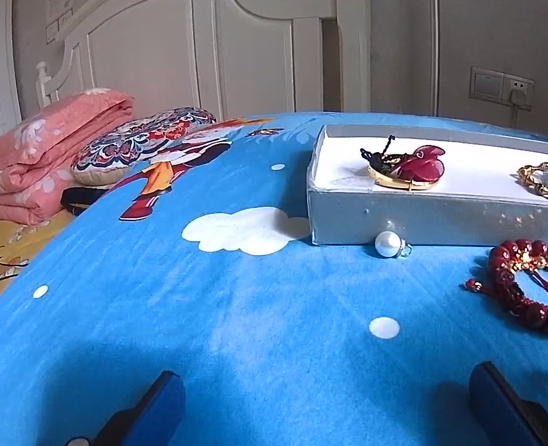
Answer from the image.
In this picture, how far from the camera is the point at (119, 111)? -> The point at (119, 111) sits about 111.1 cm away.
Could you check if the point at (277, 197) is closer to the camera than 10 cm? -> no
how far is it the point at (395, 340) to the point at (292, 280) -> It comes to 6.2 cm.
